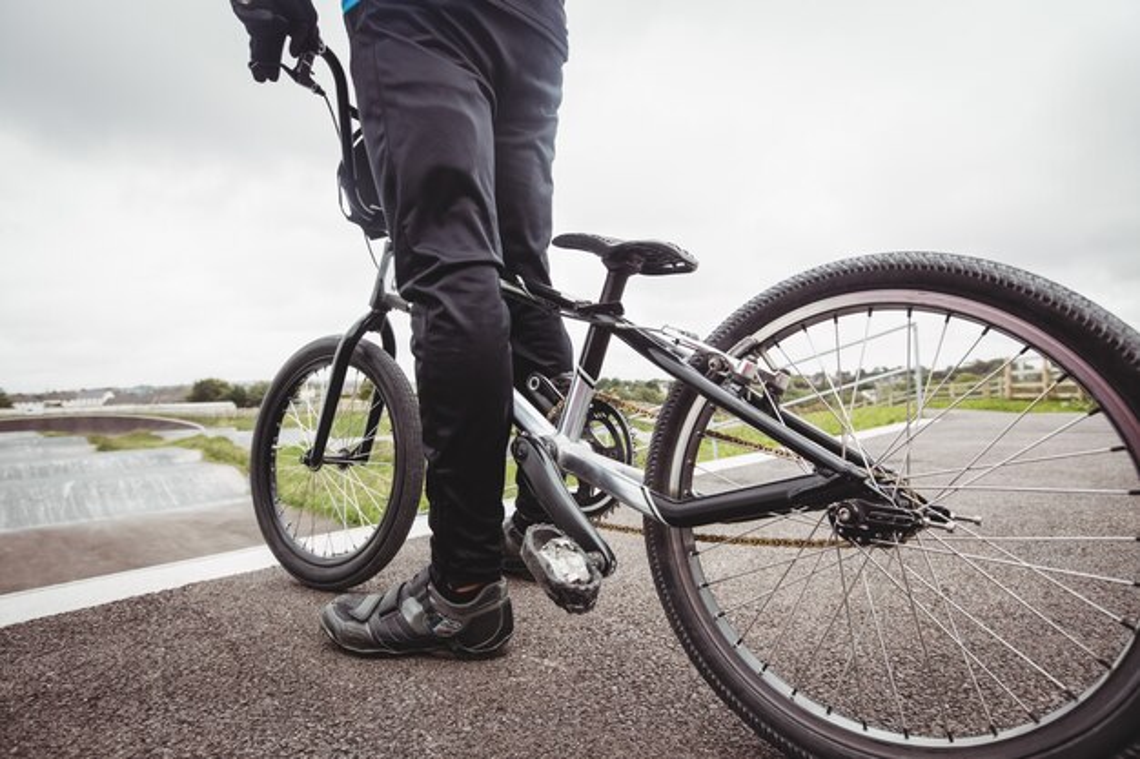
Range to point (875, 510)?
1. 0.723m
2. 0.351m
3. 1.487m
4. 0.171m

1

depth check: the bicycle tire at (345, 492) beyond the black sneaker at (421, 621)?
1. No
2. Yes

2

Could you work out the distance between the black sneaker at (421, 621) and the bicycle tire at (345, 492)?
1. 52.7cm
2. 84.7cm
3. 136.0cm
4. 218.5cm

1

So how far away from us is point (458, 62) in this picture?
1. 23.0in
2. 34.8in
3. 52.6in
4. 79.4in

2

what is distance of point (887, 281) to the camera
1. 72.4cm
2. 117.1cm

1

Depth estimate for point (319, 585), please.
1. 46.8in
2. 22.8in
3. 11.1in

1

